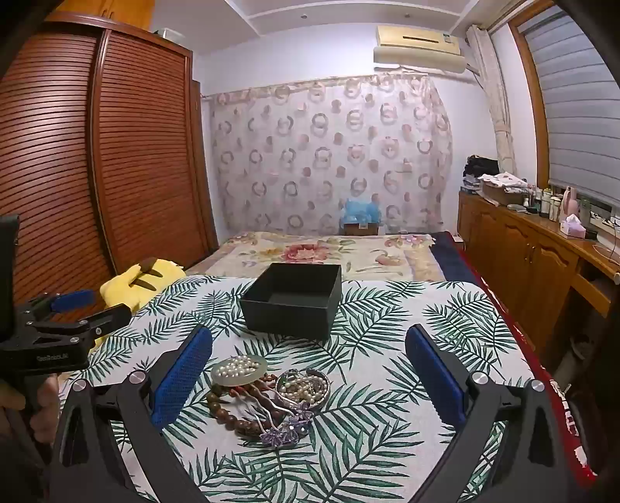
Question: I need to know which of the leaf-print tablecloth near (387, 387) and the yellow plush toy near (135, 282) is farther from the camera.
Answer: the yellow plush toy

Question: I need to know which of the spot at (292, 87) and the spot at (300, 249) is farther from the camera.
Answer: the spot at (292, 87)

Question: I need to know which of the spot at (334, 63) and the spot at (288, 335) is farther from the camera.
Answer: the spot at (334, 63)

